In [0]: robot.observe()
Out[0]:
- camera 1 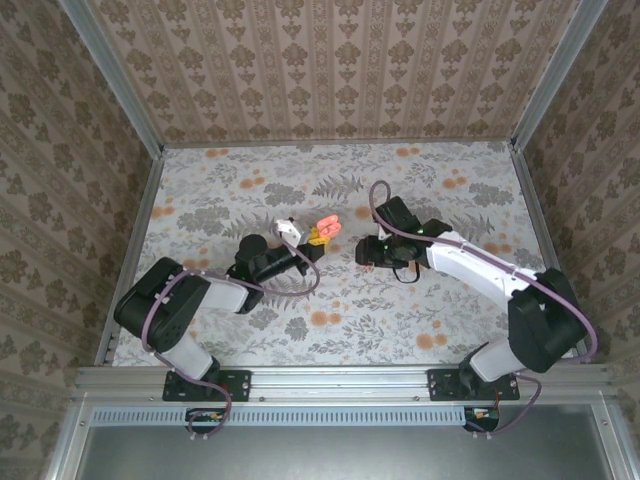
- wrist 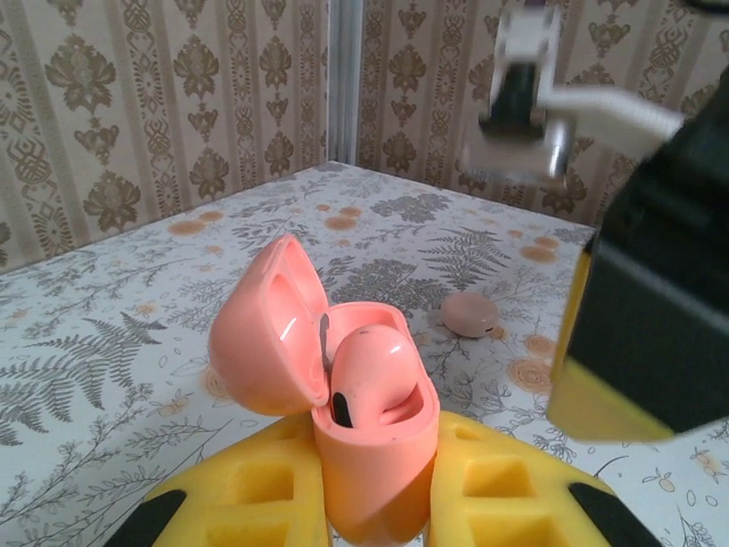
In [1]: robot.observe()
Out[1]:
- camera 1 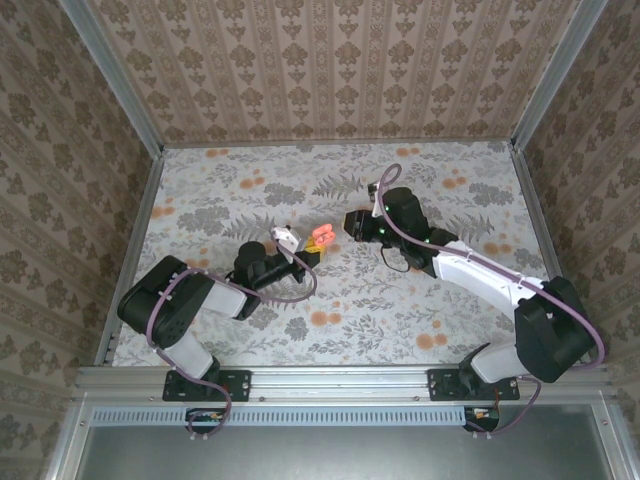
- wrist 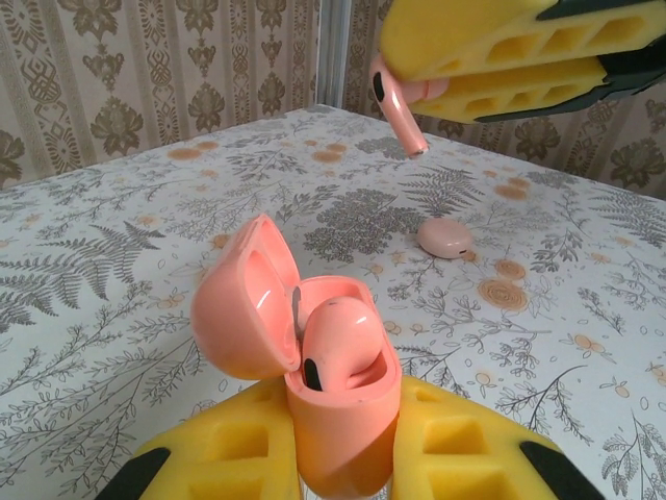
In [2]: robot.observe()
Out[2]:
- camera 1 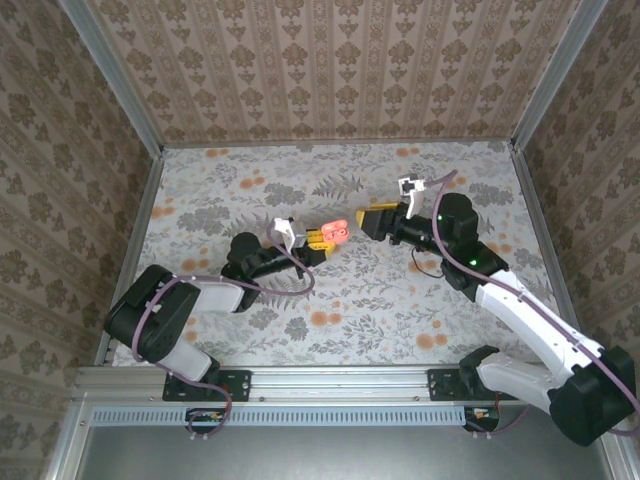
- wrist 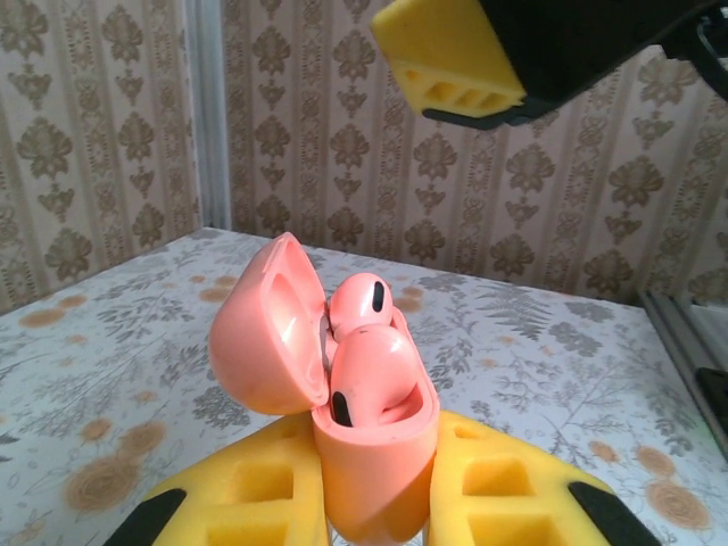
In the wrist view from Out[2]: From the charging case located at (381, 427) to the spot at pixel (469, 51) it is 5.5 inches.
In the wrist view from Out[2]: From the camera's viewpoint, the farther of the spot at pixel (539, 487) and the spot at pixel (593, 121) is the spot at pixel (593, 121).
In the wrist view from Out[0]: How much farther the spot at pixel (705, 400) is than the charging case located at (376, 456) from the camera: 2.2 inches.
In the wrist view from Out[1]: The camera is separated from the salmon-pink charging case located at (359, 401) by 2.5 inches.
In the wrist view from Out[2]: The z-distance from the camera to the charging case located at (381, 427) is 2.6 inches.
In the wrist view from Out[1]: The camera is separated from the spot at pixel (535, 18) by 3.3 inches.
